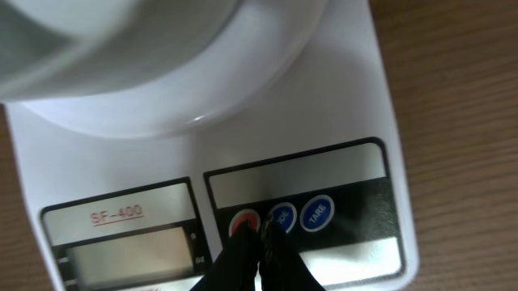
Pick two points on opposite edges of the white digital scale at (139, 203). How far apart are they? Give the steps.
True span ≈ 15.2 cm
Edges: (29, 216), (398, 137)
Apparent span = √((398 - 29)² + (216 - 137)²) = 377 px
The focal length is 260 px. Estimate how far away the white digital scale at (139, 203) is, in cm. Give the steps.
Distance = focal length · true span / apparent span = 260 · 15.2 / 377 = 10.5 cm
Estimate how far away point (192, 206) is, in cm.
10.3
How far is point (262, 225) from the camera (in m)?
0.101
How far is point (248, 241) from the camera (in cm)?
8.2
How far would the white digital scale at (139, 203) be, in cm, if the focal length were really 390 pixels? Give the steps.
Distance = focal length · true span / apparent span = 390 · 15.2 / 377 = 15.7 cm
